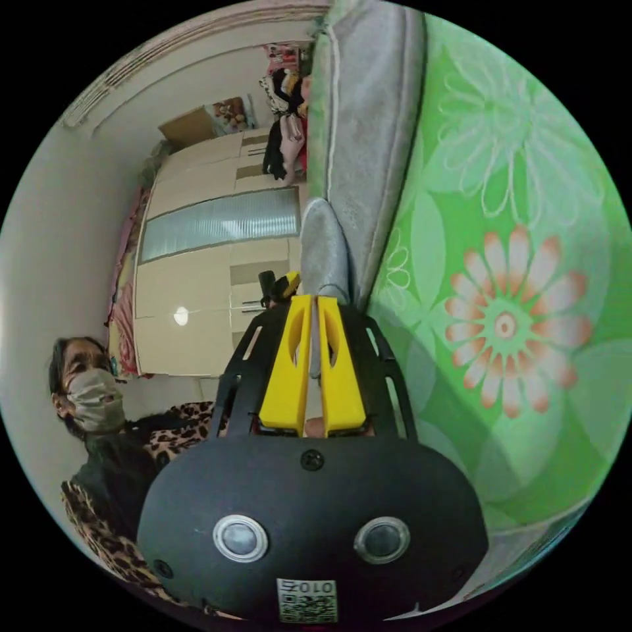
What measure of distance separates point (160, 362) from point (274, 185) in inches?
74.49

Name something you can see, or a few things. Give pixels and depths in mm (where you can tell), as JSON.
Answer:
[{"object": "sheet", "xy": [513, 263]}, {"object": "tall wardrobe", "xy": [210, 263], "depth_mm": 1322}, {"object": "sweatpants", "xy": [368, 118]}, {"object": "bed", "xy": [454, 276]}]

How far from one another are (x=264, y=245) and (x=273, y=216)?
266mm

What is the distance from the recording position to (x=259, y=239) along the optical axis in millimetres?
1336

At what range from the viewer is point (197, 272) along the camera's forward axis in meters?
1.32

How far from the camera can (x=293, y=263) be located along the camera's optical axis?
134.8 centimetres

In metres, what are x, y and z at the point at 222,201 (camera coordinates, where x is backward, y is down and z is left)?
(-1.309, -1.079, 0.832)

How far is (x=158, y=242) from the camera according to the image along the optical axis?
1.29 meters

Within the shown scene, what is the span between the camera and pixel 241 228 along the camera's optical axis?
4.352ft

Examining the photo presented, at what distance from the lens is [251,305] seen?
4.408 ft

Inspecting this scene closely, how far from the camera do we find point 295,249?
4.439ft

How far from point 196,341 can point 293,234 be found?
116.9 centimetres

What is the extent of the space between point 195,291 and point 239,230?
0.61m

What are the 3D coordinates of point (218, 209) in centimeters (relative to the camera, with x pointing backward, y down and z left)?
(-131.0, -99.8, 85.7)

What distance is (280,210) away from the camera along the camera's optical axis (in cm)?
133.8
